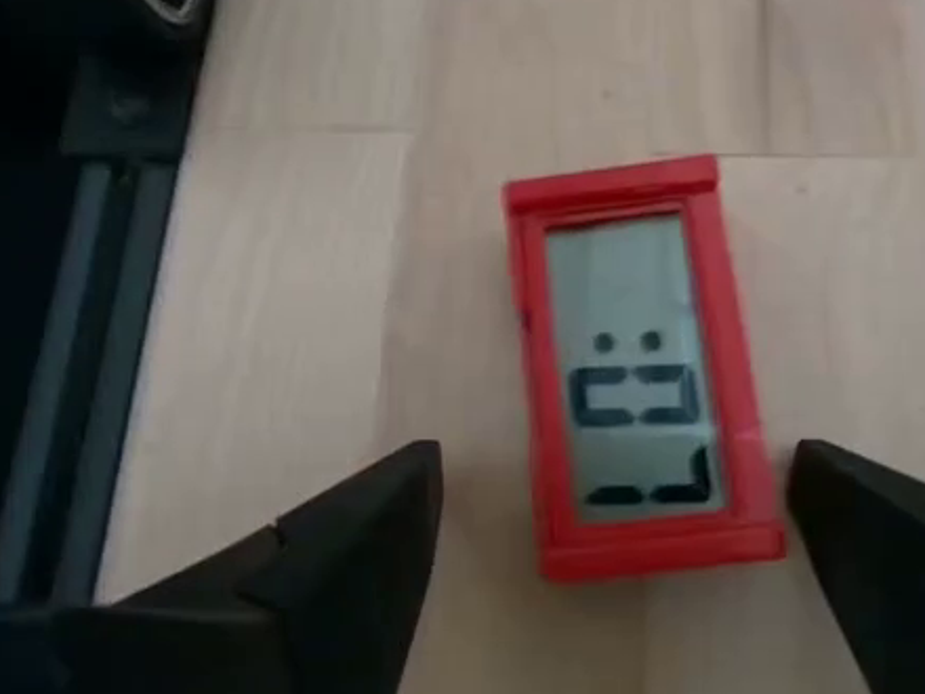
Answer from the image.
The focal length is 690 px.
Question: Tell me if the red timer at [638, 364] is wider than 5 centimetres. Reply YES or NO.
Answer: NO

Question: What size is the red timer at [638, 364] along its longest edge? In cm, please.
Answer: 6.2 centimetres

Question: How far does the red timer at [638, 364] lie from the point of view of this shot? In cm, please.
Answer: 10.6 centimetres

